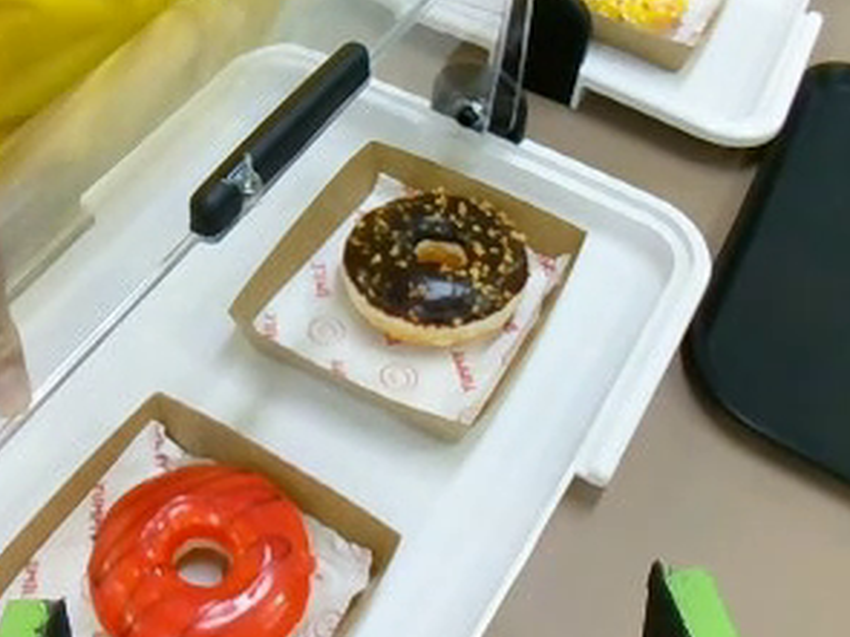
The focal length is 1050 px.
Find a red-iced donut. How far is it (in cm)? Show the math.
Location: (185, 629)
Opposite edges: (90, 572), (312, 572)
Size in the image = 312 − 90 = 222 px
True size ≈ 8.8 cm
Depth = focal length × true size / size in the image = 1050 × 8.8 / 222 = 41.6 cm
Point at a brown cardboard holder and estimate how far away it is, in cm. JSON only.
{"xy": [206, 436], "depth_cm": 45.3}
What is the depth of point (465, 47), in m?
0.551
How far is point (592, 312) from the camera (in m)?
0.523
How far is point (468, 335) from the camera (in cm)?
49.3
